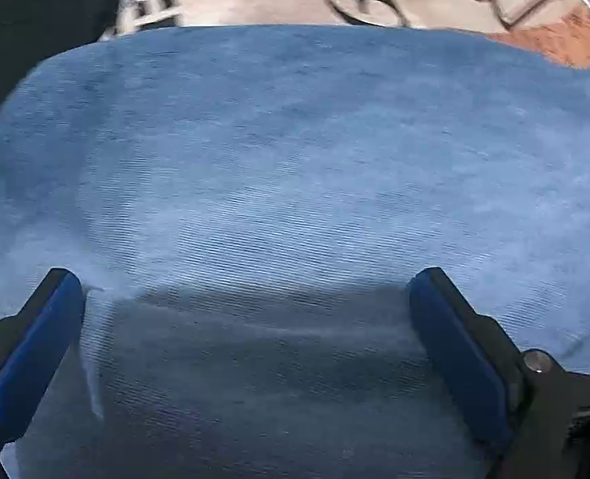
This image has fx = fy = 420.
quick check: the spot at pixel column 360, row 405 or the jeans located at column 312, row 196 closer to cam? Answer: The spot at pixel column 360, row 405 sits closer.
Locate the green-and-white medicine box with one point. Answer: I'd need a view that shows the green-and-white medicine box, and this one doesn't.
